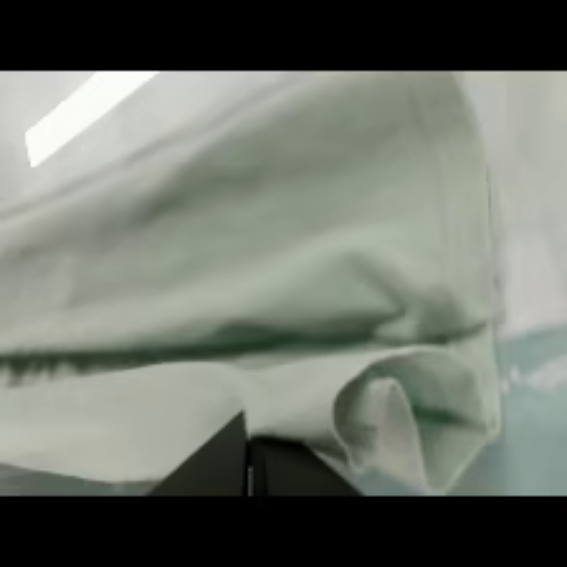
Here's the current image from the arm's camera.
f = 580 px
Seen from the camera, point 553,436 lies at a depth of 25 centimetres.
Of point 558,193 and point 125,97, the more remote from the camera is point 125,97.
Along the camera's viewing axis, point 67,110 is 43 centimetres out.
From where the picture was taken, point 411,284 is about 27 centimetres away.
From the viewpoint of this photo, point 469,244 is 26 centimetres away.
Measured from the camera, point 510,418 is 26 centimetres away.
